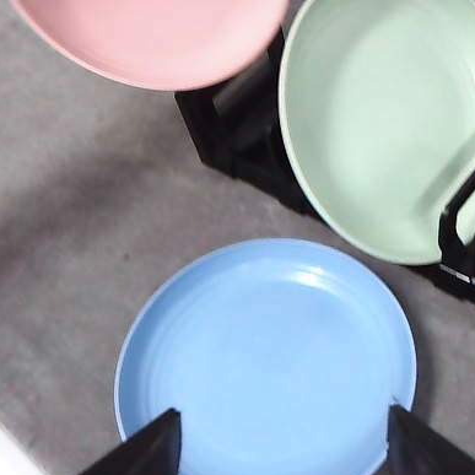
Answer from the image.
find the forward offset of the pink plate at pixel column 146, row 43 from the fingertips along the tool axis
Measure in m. 0.283 metres
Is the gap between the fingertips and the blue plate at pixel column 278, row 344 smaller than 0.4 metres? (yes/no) yes
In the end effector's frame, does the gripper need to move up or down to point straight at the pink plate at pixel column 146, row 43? up
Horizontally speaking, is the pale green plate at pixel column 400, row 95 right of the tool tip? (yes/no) yes
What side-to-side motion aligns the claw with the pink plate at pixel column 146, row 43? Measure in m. left by 0.086 metres
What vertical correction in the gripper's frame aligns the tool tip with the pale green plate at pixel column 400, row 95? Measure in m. up by 0.061 metres
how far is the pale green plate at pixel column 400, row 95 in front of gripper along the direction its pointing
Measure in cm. 31.0 centimetres
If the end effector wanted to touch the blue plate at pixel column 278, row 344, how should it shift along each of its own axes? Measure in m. left by 0.002 metres, down by 0.104 metres, forward by 0.248 metres
